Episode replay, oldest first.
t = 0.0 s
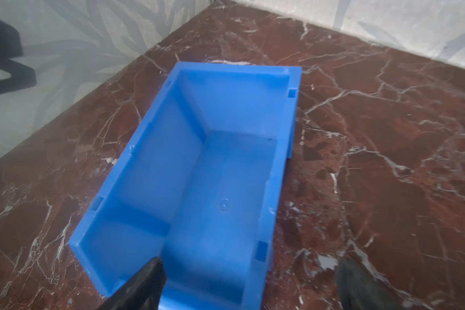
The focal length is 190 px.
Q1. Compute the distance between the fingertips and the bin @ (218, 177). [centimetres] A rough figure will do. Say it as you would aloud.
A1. Nineteen centimetres.

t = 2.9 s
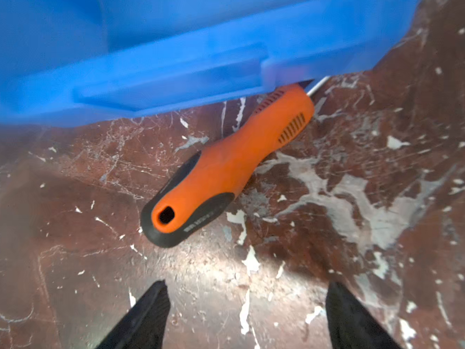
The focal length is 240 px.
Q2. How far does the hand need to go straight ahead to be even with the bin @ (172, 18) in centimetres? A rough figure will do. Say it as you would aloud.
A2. Nine centimetres.

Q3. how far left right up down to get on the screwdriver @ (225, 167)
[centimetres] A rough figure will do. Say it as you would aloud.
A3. Left: one centimetre, up: three centimetres.

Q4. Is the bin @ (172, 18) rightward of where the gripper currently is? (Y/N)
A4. N.

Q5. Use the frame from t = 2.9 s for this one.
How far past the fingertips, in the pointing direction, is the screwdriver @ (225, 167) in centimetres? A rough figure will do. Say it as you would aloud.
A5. Three centimetres.

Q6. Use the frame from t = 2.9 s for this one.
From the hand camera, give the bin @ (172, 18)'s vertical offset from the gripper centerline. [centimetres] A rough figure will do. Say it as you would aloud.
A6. Up: nine centimetres.

